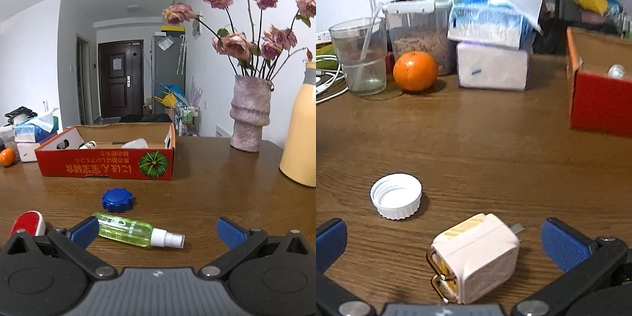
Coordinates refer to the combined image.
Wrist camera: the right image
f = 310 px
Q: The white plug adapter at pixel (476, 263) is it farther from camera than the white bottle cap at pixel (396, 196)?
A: no
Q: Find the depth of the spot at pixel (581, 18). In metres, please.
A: Approximately 2.515 metres.
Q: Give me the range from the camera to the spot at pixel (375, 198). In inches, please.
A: Roughly 9.1 inches.
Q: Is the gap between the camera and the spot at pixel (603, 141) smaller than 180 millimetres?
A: no
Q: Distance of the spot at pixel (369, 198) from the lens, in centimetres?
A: Somewhere near 25.2 centimetres.
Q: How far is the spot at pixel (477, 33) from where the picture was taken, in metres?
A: I'd estimate 0.387 metres.
